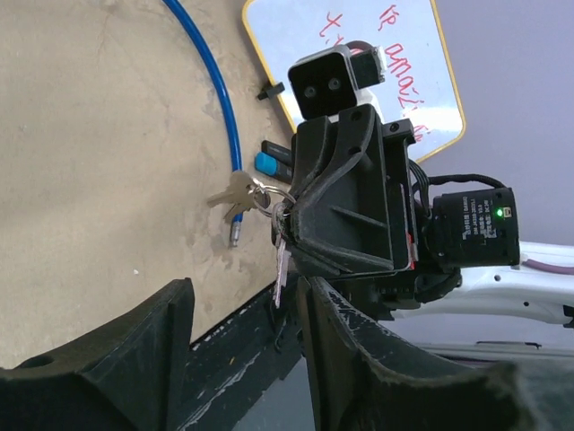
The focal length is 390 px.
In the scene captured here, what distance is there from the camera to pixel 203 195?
0.452 m

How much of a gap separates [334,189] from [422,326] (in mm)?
750

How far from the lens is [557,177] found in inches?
26.03

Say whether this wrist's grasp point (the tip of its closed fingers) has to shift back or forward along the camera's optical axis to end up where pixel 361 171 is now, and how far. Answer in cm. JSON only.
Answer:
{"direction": "forward", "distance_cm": 7.4}

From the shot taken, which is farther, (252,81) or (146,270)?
(252,81)

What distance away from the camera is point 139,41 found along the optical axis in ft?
1.295

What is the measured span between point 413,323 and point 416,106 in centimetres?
47.0

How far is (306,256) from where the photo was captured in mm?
168

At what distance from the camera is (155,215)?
0.388m

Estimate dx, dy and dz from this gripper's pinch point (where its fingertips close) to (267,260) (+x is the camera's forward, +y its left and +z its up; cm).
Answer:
(40.4, 1.4, -3.8)

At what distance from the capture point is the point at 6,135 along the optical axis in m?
0.275

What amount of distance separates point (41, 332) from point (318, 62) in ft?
0.925

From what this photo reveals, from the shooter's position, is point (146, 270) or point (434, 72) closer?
point (146, 270)

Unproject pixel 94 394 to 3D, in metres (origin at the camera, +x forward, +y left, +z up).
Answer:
(0.061, 0.031, -0.029)

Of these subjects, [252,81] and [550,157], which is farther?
[550,157]

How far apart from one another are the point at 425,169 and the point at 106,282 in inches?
24.53

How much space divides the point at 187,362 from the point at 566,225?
655mm

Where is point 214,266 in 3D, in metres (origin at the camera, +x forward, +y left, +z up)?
(0.455, 0.086, -0.060)

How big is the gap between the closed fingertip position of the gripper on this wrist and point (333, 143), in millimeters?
120

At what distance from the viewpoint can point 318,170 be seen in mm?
213

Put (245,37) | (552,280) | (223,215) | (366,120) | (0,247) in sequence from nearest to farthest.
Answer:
(366,120) < (0,247) < (552,280) < (223,215) < (245,37)

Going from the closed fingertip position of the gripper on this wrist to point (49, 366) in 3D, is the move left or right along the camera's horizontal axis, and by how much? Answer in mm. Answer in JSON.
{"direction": "left", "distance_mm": 26}

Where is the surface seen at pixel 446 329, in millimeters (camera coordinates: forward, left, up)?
(821, -334, -241)

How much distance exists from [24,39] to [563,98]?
28.92 inches

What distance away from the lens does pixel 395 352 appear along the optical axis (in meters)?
0.078

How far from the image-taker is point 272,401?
505 mm

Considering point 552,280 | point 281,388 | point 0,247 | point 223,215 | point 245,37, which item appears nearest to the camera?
point 0,247
